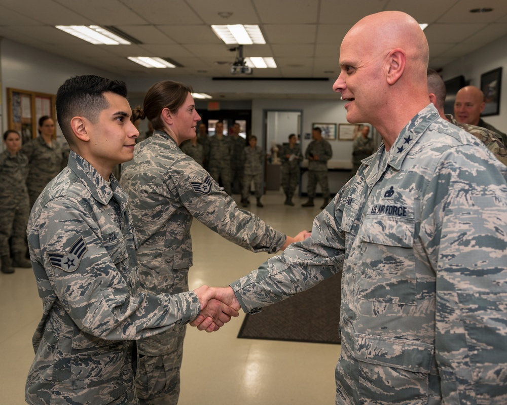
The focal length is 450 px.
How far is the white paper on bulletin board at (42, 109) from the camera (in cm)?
825.0
